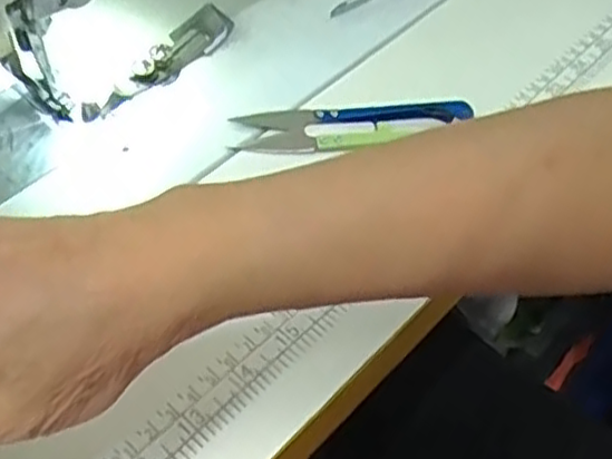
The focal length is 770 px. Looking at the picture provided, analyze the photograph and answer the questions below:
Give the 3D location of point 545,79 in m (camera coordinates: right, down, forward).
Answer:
(0.130, -0.081, 0.412)

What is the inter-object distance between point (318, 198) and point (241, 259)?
0.090 ft

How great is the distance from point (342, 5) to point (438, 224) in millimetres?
257

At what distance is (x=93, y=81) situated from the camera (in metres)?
0.398

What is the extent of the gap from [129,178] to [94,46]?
0.301 ft

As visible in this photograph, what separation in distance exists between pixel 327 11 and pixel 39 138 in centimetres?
17.7

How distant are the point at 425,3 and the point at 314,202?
277mm

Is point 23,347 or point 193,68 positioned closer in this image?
point 23,347

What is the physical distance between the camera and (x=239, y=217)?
204 mm

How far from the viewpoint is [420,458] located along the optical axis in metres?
0.563

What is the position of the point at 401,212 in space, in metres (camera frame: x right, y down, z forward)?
(0.026, -0.005, 0.206)

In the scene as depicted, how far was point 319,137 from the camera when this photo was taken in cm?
37.8

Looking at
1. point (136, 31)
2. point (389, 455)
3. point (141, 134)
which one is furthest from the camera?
point (389, 455)

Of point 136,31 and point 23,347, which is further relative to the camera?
point 136,31

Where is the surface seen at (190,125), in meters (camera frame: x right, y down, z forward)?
(-0.058, -0.052, 0.384)

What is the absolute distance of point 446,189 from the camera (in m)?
0.207

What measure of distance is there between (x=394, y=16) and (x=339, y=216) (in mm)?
267

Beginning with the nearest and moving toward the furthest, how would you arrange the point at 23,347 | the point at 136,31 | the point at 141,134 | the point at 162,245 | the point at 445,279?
the point at 23,347
the point at 162,245
the point at 445,279
the point at 141,134
the point at 136,31

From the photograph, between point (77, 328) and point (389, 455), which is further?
point (389, 455)

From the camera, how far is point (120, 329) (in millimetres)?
189

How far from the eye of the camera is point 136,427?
0.289 m

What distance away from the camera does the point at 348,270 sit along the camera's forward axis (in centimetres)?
20.7

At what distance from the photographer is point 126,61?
15.88 inches
